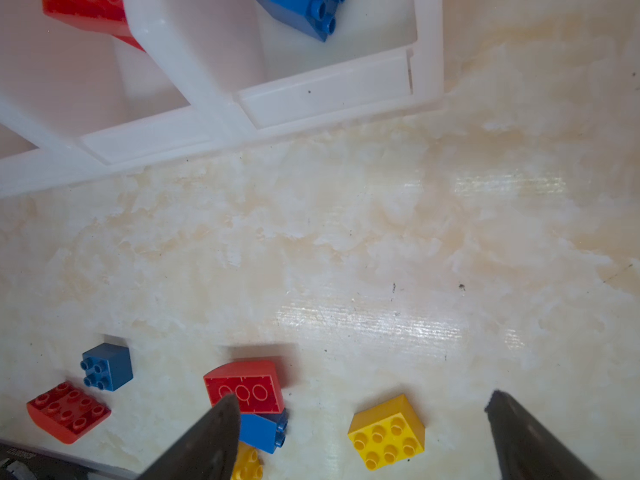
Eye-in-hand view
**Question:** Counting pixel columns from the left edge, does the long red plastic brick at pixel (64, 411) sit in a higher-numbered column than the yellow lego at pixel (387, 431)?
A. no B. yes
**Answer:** A

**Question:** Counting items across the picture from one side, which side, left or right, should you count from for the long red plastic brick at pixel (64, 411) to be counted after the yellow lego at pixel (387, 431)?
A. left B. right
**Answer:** B

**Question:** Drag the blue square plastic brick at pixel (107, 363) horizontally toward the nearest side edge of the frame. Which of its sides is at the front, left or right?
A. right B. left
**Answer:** B

